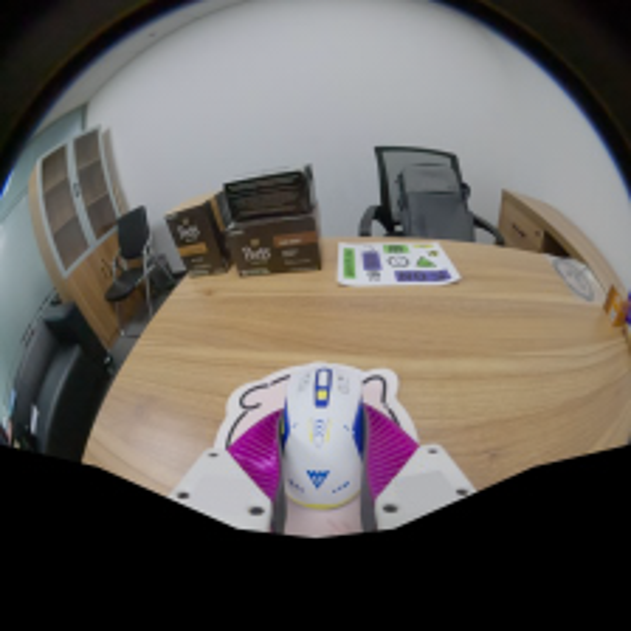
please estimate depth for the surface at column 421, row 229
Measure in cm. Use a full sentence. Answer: Along the camera's viewing axis, the surface at column 421, row 229 is 89.0 cm out.
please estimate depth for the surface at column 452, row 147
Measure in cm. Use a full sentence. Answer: Along the camera's viewing axis, the surface at column 452, row 147 is 102.2 cm out.
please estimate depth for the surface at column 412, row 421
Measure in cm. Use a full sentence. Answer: Along the camera's viewing axis, the surface at column 412, row 421 is 20.4 cm out.
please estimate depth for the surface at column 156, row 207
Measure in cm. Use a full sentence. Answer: Along the camera's viewing axis, the surface at column 156, row 207 is 161.4 cm out.
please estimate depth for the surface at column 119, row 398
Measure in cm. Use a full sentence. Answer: Along the camera's viewing axis, the surface at column 119, row 398 is 25.2 cm out.
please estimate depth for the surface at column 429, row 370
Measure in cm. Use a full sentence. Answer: Along the camera's viewing axis, the surface at column 429, row 370 is 24.2 cm out.
